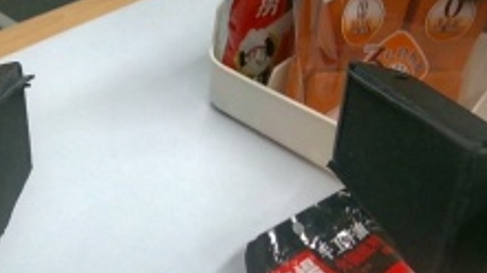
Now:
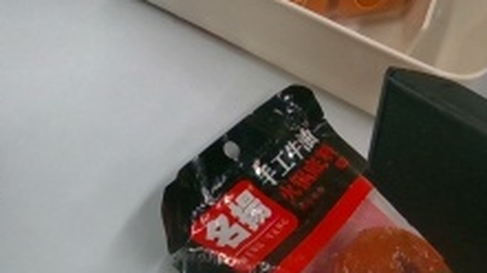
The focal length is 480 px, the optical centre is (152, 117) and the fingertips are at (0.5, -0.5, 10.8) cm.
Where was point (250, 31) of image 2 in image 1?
[316, 148]
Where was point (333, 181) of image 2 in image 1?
[379, 262]
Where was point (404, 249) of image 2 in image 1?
out of view
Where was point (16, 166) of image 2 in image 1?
[137, 222]
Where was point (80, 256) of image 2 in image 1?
out of view
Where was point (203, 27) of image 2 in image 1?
[281, 143]
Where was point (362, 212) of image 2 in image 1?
out of view
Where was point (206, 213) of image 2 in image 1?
[276, 269]
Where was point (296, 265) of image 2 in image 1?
out of view
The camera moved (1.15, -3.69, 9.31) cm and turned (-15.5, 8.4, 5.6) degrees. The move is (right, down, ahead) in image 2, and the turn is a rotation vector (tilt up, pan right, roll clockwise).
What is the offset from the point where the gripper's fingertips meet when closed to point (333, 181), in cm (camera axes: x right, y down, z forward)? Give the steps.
In image 1: (379, 262)
Lens distortion: small
Without the rotation = (379, 262) rotated by (15.5, -8.4, -5.6) degrees = (297, 107)
Disparity in y = 107 − 181 = -74 px
Pixels from centre = 107 − 117 = -10 px
Depth = (focal length × move down − pixels from centre × move ahead) ÷ disparity = (480 × (-3.69) − (-10) × 9.31) ÷ (-74) = (-1771.2 − (-93.1)) ÷ (-74) = -1678.1 ÷ (-74) = 22.7 cm
Right of the camera = (x − centre x) × depth ÷ focal length = (333 − 152) × 22.7 ÷ 480 = 8.6 cm
Down from the camera = (y − centre y) × depth ÷ focal length = (181 − 117) × 22.7 ÷ 480 = 3.0 cm
From the fingertips = (right, down, depth) − fingertips = (8.6, 3.0, 22.7) − (0.5, -0.5, 10.8) = (8.1, 3.5, 11.9) cm
If I closed now, would that point be between the fingertips? no
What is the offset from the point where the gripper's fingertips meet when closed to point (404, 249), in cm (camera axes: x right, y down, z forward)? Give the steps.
In image 1: out of view, so can't triangulate
Depth ≈ 20.2 cm
Right of the camera = (x − centre x) × depth ÷ focal length = (404 − 152) × 20.2 ÷ 480 = 10.6 cm
Down from the camera = (y − centre y) × depth ÷ focal length = (249 − 117) × 20.2 ÷ 480 = 5.6 cm
From the fingertips = (right, down, depth) − fingertips = (10.6, 5.6, 20.2) − (0.5, -0.5, 10.8) = (10.1, 6.1, 9.4) cm
If I closed now, would that point be between the fingertips? no
